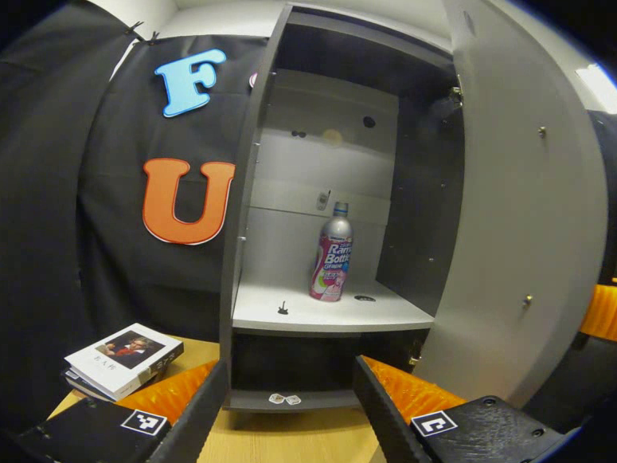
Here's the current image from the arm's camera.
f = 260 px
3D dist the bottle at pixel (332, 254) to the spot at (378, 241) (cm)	24
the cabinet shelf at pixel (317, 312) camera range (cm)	38
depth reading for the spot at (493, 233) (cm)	30
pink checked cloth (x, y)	not visible
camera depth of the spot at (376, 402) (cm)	9
